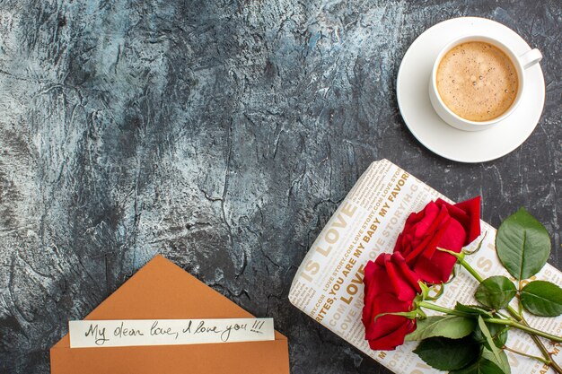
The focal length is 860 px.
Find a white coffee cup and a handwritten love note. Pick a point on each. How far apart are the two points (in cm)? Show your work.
White coffee cup: pixel (517, 64), depth ≈ 83.0 cm
Handwritten love note: pixel (169, 331), depth ≈ 87.5 cm
Offset in the image plane ≈ 43.1 cm
Depth offset = 87.5 − 83.0 = 4.5 cm
Straight-line distance = √(offset in the image plane² + depth offset²) = √(43.1² + 4.5²) = 43.3 cm
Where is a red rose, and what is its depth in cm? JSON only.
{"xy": [388, 300], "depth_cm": 74.5}
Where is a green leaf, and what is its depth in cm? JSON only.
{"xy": [522, 245], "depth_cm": 78.1}
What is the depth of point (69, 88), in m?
0.887
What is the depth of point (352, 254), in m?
0.804
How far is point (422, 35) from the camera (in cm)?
86.8
